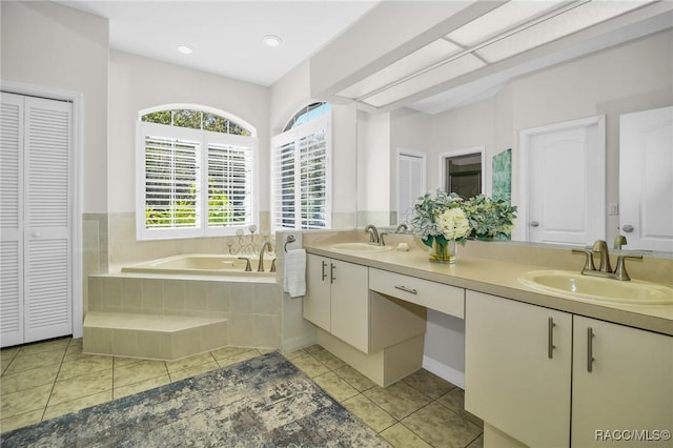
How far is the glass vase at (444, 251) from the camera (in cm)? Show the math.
Edges: (429, 252), (456, 252)
True span ≈ 14.5 cm
Span in pixels = 456 - 429 = 27 px
Focal length ≈ 310 px
Distance from the camera = focal length · true span / span in pixels = 310 · 14.5 / 27 = 166.5 cm
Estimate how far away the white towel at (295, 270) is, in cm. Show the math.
Edges: (295, 248), (295, 297)
True span ≈ 36.9 cm
Span in pixels = 297 - 248 = 49 px
Distance from the camera = focal length · true span / span in pixels = 310 · 36.9 / 49 = 233.4 cm
